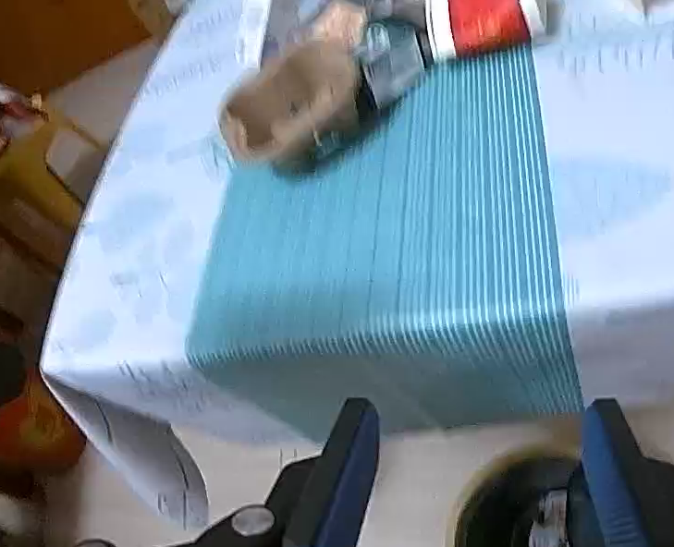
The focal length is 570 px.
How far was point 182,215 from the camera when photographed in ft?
1.390

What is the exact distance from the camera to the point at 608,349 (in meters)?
0.274

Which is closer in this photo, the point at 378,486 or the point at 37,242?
the point at 378,486

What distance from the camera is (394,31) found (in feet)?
1.209

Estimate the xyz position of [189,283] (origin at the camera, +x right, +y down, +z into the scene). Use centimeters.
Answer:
(-10.2, 0.7, 38.1)

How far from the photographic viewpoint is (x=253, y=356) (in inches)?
13.02

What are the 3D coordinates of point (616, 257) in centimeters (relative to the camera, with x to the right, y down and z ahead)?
(13.6, -0.8, 25.4)

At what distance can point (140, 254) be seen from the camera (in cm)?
42.6

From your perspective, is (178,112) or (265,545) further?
(178,112)

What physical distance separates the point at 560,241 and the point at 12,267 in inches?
81.66

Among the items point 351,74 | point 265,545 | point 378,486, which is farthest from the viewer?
point 378,486

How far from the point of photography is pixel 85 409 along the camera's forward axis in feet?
1.515

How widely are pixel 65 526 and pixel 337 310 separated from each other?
1.311 metres

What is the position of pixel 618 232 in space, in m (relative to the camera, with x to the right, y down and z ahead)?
(0.140, -0.021, 0.259)

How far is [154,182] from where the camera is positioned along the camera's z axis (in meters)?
0.468

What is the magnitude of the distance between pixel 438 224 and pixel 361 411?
0.687 ft

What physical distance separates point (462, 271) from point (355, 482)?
0.665ft

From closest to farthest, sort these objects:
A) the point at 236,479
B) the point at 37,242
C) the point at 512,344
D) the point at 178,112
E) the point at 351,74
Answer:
the point at 512,344, the point at 351,74, the point at 178,112, the point at 236,479, the point at 37,242

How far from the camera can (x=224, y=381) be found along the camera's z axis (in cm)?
36.2

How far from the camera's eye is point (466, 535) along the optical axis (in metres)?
0.633

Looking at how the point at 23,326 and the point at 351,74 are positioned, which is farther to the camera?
the point at 23,326

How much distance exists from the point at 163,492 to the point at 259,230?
330mm

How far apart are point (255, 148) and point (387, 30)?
4.85 inches
